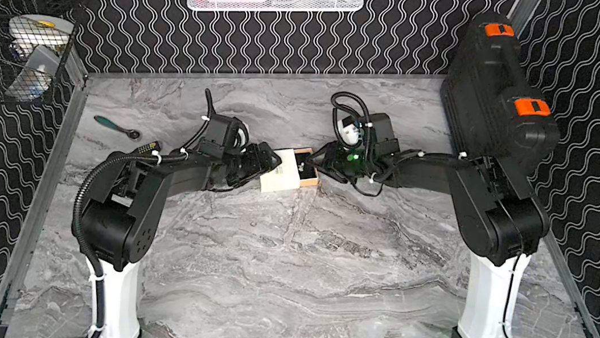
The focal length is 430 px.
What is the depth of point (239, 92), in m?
1.20
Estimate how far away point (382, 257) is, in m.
0.90
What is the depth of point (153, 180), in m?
0.55
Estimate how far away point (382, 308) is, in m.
0.84
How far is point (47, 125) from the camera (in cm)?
110.1
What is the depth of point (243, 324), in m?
0.82
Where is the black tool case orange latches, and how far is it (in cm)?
(504, 122), 81.4 cm
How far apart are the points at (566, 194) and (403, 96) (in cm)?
43.9
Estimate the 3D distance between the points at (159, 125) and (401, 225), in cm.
64.6
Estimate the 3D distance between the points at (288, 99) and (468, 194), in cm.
67.3
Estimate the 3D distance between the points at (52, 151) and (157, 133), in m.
0.29
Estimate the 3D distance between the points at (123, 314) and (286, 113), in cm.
67.0
